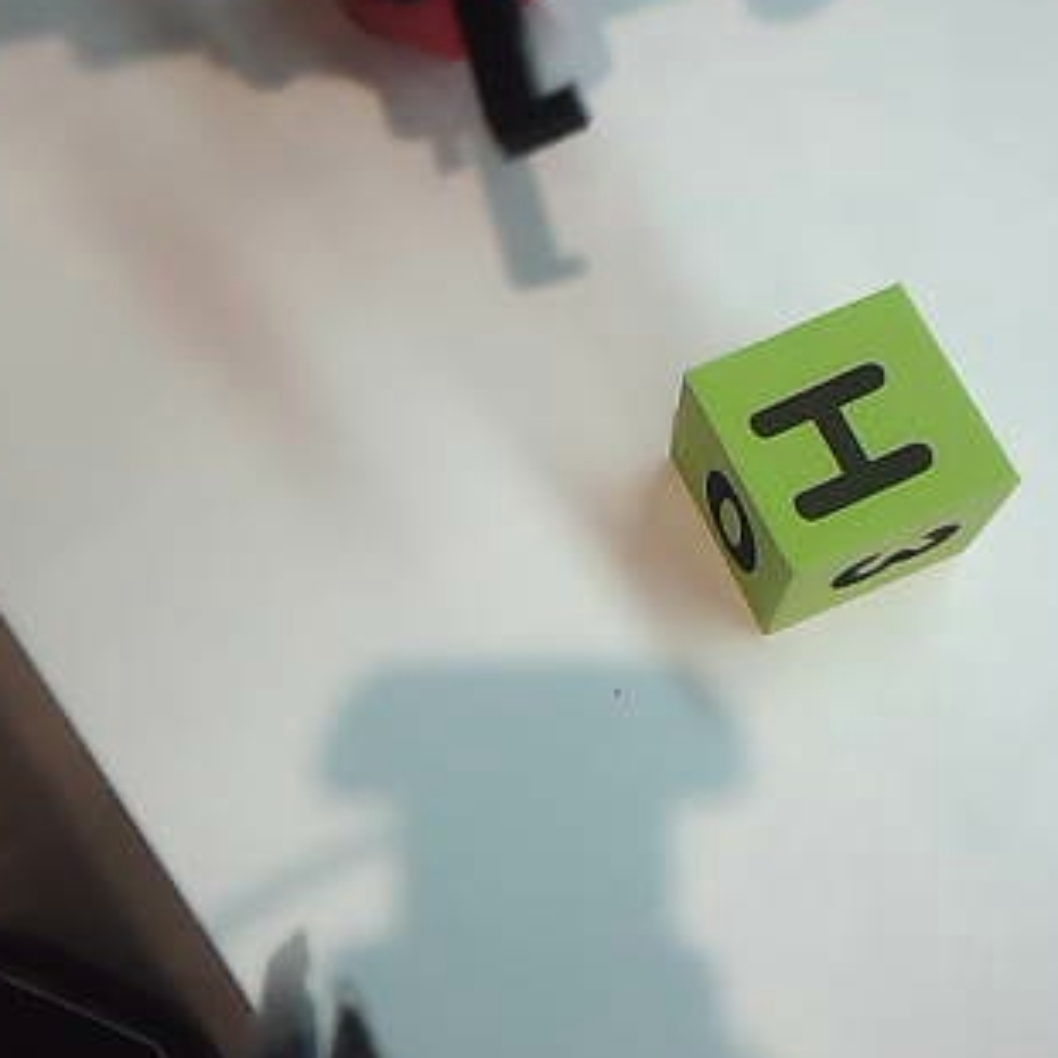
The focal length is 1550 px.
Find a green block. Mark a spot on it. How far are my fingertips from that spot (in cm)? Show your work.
Where the fingertips would meet: at (321, 1043), depth ≈ 9.6 cm
Green block: at (837, 459), depth ≈ 32.1 cm
Ahead = object depth − fingertip depth = 32.1 − 9.6 = 22.5 cm
Right of the fingertips ≈ 8.6 cm
Down from the fingertips ≈ -3.3 cm
Total distance = √(ahead² + right² + down²) = √(22.5² + 8.6² + (-3.3)²) = 24.3 cm
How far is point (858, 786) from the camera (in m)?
0.345
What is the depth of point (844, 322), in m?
0.331
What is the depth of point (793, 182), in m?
0.400
